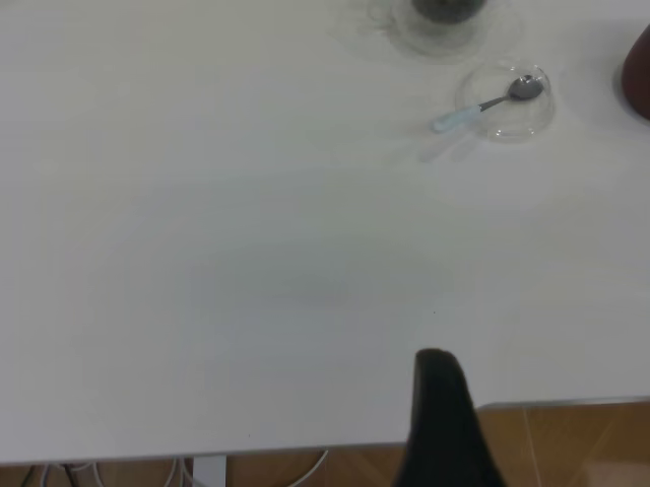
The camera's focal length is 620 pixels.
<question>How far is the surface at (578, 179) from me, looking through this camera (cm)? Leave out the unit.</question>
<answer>54.3</answer>
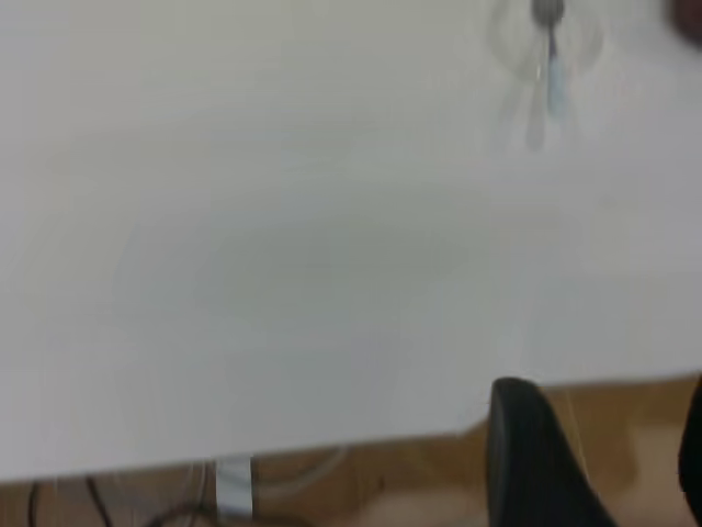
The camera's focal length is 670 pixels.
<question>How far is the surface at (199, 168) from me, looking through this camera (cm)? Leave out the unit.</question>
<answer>51.1</answer>
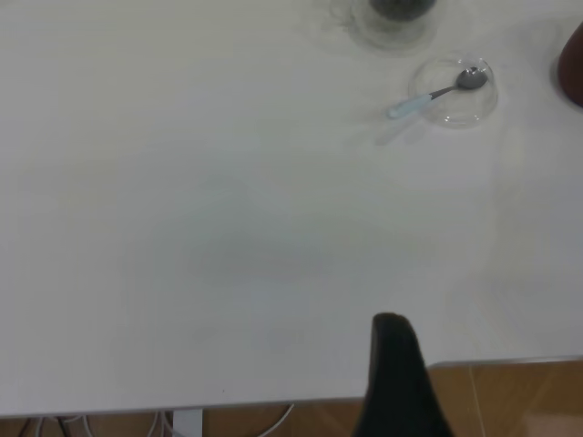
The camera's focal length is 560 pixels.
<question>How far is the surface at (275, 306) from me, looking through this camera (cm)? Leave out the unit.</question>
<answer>47.9</answer>
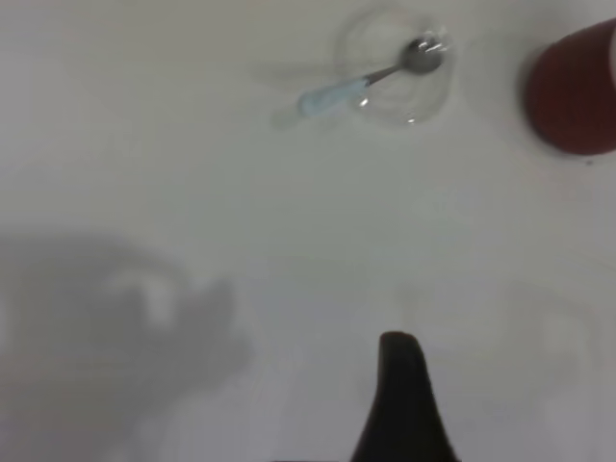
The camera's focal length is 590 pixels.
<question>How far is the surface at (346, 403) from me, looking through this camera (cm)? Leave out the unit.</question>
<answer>40.1</answer>
